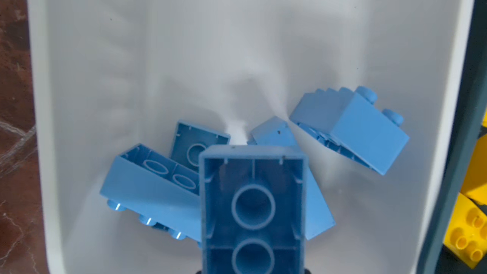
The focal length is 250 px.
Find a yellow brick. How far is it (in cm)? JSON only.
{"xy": [472, 235], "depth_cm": 17.0}
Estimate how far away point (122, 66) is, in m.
0.14
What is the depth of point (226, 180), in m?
0.08
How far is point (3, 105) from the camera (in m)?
0.15
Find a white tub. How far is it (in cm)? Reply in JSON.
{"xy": [195, 18], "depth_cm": 14.9}
